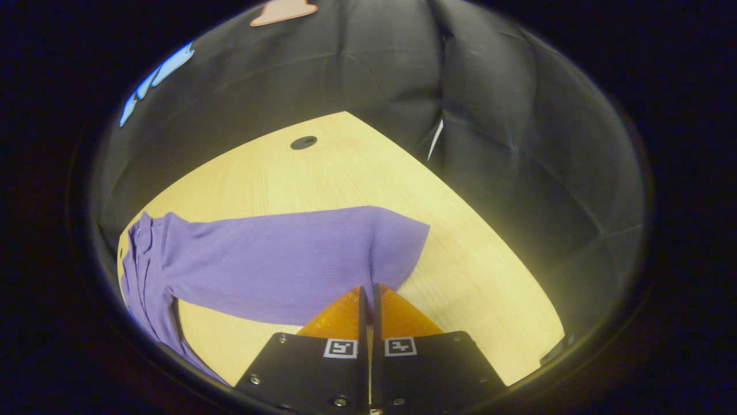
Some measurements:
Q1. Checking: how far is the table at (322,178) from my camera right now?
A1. It's about 253 millimetres away.

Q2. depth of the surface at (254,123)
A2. About 365 millimetres.

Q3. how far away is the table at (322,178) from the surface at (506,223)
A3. Close to 516 millimetres.

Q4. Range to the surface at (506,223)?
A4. Somewhere near 438 millimetres.

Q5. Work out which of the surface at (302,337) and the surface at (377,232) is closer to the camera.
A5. The surface at (302,337) is closer.

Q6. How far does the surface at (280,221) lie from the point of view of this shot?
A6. That's 202 millimetres.

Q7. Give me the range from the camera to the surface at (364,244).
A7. Maybe 176 millimetres.

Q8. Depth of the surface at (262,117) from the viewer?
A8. That's 366 millimetres.

